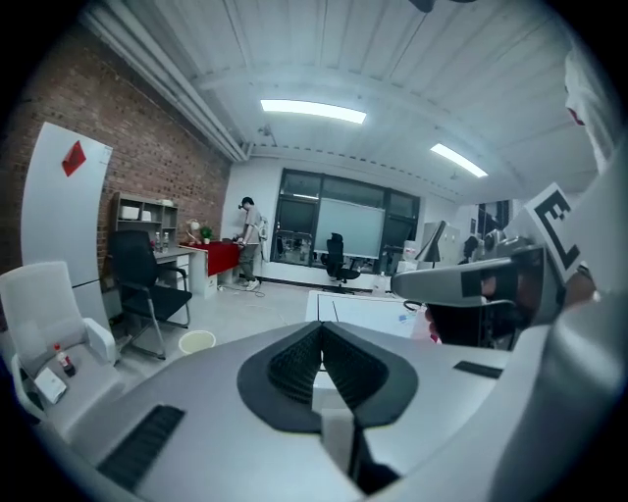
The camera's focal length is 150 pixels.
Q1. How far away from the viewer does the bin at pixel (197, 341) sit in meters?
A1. It's roughly 0.87 m from the lens.

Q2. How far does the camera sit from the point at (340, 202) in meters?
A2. Roughly 3.31 m from the viewpoint.

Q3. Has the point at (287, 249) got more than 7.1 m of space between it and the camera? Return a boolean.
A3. false

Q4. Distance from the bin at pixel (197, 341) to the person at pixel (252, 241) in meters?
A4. It's about 1.79 m.

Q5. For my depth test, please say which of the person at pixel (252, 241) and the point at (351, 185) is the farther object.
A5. The point at (351, 185) is further away.

